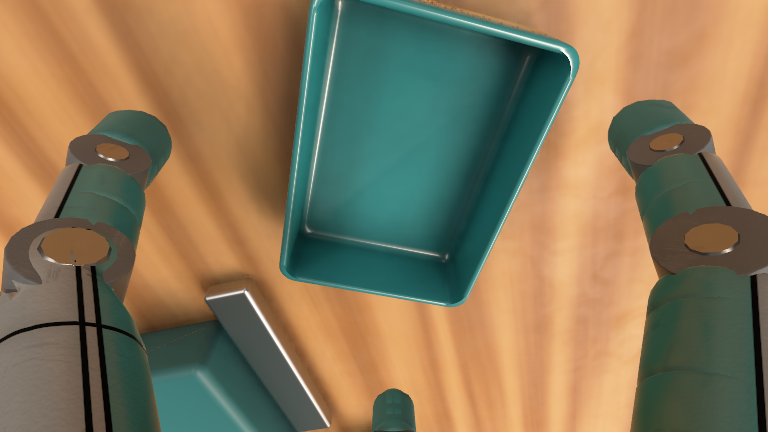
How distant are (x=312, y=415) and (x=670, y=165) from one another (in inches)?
13.74

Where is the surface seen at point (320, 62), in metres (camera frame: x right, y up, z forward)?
(-0.030, 0.073, 0.188)

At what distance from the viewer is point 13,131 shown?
0.729ft

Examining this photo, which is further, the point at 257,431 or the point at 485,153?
the point at 257,431

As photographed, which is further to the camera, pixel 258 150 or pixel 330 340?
pixel 330 340

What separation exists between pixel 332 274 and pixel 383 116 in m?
0.09

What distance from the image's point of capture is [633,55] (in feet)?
0.66

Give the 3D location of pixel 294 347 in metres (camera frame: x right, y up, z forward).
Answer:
(-0.073, -0.107, 0.323)

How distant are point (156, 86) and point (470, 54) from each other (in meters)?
0.16

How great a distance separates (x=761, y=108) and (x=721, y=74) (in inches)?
1.37

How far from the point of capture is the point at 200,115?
0.22 m

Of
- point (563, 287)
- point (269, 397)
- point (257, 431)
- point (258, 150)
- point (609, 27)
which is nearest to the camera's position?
point (609, 27)

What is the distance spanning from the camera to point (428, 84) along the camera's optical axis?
8.02 inches

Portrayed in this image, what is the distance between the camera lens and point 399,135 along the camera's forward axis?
21.9 centimetres

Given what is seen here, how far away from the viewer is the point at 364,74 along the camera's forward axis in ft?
0.66

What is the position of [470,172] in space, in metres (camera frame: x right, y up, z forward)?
(0.051, 0.025, 0.231)

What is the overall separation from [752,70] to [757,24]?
0.076ft

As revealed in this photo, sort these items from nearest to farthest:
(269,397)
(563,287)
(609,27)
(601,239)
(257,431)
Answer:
(609,27) → (601,239) → (563,287) → (257,431) → (269,397)

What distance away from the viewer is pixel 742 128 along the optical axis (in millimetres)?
220

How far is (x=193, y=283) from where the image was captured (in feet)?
0.93

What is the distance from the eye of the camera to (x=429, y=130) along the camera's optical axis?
0.22m

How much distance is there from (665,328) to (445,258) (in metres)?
0.21

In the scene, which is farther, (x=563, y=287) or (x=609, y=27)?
(x=563, y=287)
